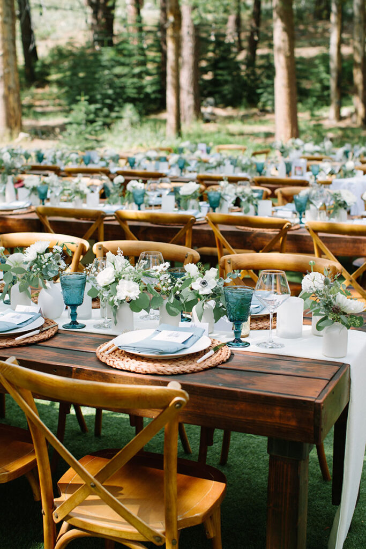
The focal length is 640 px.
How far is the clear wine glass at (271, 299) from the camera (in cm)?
207.4
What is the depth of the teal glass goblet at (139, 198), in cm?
460.2
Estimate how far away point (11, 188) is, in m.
5.180
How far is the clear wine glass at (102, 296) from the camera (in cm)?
227.9
